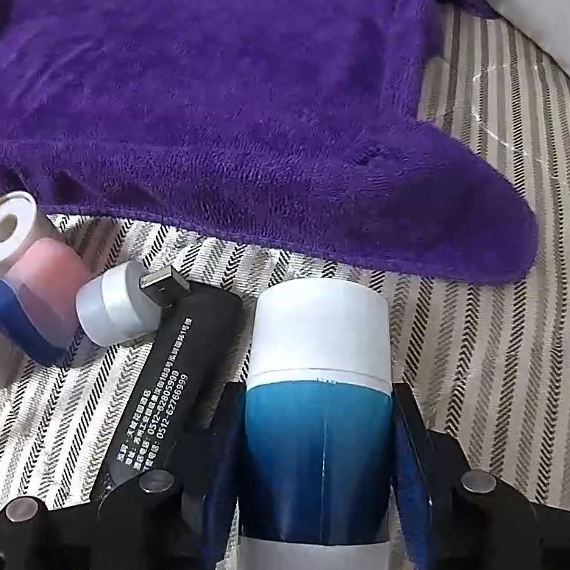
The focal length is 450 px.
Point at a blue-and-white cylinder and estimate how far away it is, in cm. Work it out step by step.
Position in the image: (316, 428)
Opposite edges: (243, 440), (393, 444)
Size in the image = √((393 − 243)² + (444 − 440)²) = 150 px
Actual size ≈ 3.2 cm
Distance from the camera = focal length × actual size ÷ size in the image = 450 × 3.2 ÷ 150 = 9.6 cm
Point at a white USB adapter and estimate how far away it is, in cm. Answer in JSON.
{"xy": [125, 303], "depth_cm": 12.2}
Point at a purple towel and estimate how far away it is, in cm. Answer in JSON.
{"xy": [191, 97], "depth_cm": 18.7}
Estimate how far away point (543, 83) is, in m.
0.192
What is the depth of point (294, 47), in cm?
19.9
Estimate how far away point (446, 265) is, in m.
0.138
